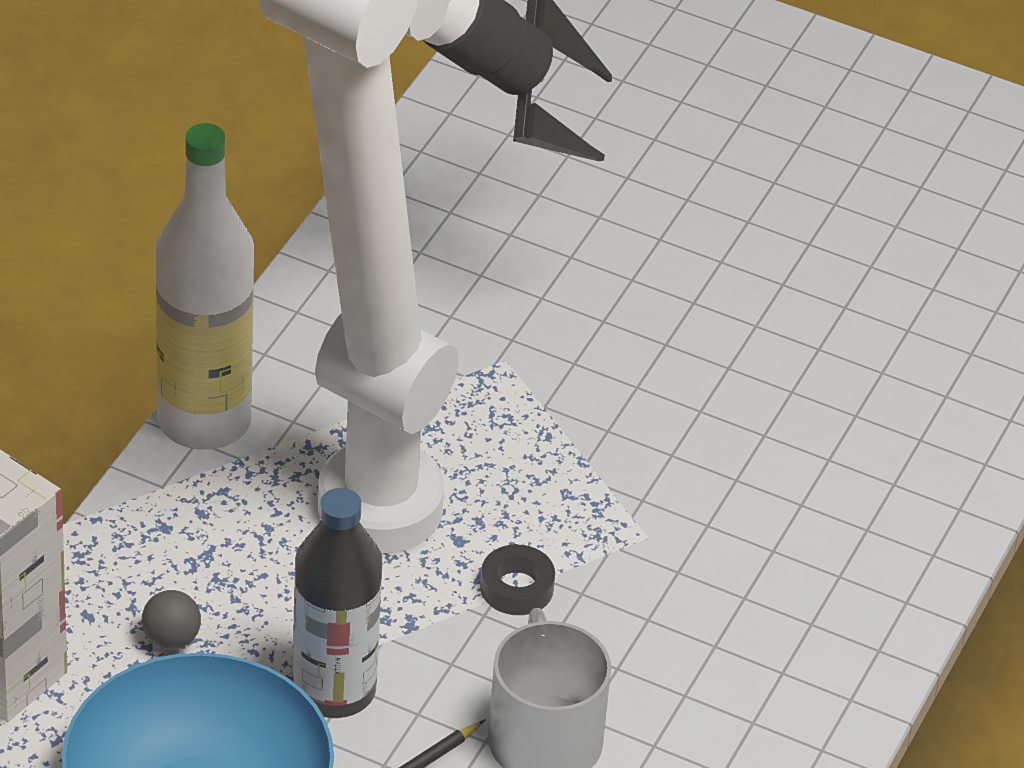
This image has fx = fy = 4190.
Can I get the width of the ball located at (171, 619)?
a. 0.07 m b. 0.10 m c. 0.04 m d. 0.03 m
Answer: c.
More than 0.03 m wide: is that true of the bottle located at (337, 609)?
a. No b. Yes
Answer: b.
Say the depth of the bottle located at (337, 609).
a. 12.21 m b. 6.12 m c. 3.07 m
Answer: c.
